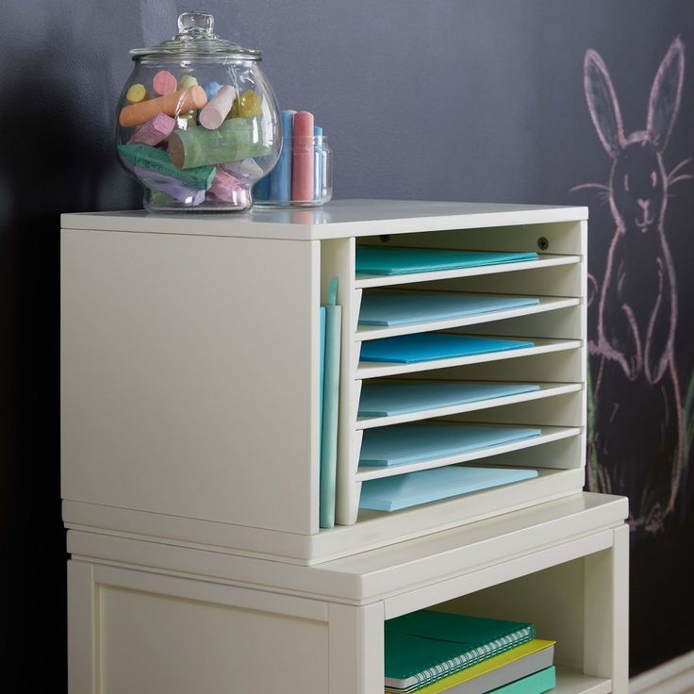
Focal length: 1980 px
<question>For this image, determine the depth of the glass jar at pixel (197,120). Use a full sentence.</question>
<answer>The depth at the glass jar at pixel (197,120) is 2.11 m.</answer>
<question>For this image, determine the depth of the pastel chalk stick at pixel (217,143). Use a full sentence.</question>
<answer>The depth at the pastel chalk stick at pixel (217,143) is 2.12 m.</answer>
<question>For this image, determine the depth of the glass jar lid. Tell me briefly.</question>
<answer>The depth at the glass jar lid is 2.16 m.</answer>
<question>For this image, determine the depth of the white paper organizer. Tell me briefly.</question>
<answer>The depth at the white paper organizer is 2.02 m.</answer>
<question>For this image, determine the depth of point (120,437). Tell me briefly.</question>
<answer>The depth at point (120,437) is 2.12 m.</answer>
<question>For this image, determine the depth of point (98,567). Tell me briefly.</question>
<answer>The depth at point (98,567) is 2.16 m.</answer>
